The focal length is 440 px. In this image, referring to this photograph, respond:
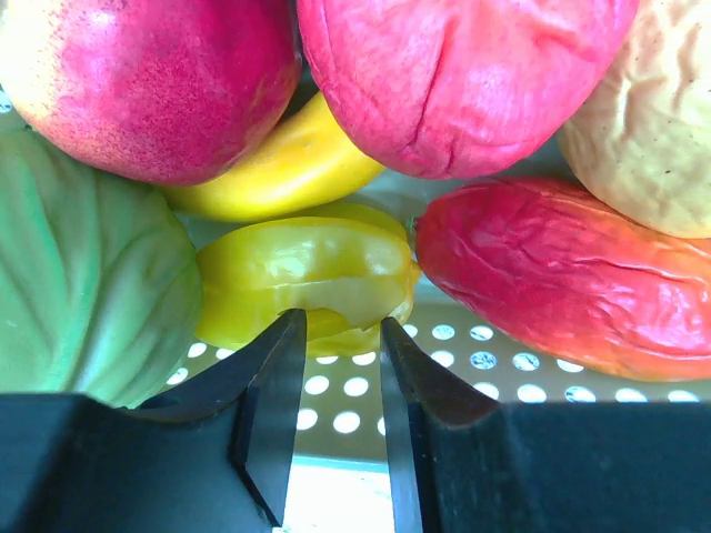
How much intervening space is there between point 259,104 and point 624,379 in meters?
0.135

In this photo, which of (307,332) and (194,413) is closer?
(194,413)

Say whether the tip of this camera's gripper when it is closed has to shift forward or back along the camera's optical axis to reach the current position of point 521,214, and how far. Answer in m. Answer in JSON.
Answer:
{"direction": "back", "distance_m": 0.023}

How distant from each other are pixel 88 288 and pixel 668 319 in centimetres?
15.4

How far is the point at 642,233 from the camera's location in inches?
4.54

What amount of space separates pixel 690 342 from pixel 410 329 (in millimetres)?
86

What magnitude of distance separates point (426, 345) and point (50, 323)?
0.115 meters

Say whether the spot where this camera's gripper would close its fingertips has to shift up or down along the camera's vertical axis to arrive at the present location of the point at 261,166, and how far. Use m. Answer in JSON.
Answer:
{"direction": "up", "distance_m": 0.052}

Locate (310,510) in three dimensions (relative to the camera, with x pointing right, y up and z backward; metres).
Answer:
(-0.033, -0.162, -0.294)

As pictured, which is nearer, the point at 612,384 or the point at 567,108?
the point at 567,108

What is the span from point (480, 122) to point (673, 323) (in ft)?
0.281

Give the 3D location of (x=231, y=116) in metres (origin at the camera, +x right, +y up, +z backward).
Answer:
(-0.030, 0.037, -0.103)

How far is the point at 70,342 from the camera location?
110 mm

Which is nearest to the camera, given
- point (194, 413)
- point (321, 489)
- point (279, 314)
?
point (194, 413)

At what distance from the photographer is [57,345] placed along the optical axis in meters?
0.108

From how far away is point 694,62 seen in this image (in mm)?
82

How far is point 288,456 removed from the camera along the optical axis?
4.71 inches

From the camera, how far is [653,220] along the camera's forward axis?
0.109m

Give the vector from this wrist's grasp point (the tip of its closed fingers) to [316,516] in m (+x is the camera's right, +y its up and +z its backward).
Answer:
(-0.023, -0.150, -0.147)

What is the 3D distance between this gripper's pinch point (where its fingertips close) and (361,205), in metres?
0.042

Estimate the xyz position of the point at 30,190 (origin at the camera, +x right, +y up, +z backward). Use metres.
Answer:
(-0.082, 0.020, -0.108)

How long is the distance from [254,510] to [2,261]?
8.2cm

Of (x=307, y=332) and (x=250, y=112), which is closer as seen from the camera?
(x=250, y=112)

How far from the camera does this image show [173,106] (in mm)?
96

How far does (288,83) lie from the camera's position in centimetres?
11.4

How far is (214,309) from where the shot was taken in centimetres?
14.6

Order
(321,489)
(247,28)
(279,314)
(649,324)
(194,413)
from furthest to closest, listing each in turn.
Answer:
1. (321,489)
2. (279,314)
3. (649,324)
4. (247,28)
5. (194,413)
